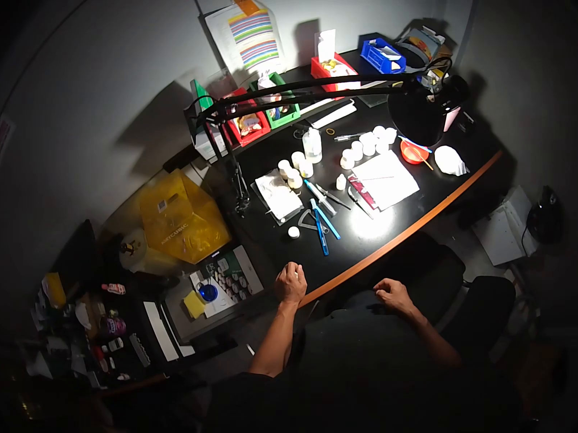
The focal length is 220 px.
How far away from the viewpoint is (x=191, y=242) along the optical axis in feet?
2.92

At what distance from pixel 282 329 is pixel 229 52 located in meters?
0.80

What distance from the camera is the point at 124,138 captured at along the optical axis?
0.56 meters

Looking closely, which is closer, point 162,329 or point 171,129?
point 171,129

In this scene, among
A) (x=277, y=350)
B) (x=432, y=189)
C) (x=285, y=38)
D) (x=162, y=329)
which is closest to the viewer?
(x=277, y=350)

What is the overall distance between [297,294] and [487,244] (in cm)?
141.8

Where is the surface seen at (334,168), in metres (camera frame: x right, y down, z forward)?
(0.156, -0.167, 0.749)

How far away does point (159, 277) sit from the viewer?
2.652 feet

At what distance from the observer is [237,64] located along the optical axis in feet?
1.89

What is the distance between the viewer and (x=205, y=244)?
2.861 feet

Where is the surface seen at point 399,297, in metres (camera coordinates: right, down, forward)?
(0.269, 0.198, 0.467)

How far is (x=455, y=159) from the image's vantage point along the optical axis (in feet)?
2.13

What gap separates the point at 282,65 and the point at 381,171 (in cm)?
51.7

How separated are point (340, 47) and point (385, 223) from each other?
729 mm

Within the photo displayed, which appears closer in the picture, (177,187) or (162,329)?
(177,187)

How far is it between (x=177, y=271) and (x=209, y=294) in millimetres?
191

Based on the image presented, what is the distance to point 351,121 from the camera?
835 millimetres

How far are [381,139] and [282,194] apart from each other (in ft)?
1.35

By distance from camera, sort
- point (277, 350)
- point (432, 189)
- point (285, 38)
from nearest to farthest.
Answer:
point (277, 350)
point (285, 38)
point (432, 189)

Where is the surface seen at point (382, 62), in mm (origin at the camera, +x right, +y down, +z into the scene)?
(341, -589, 631)

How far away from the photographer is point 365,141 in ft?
2.38

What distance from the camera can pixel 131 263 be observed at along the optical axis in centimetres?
67.7

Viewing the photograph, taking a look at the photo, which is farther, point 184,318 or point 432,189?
point 184,318
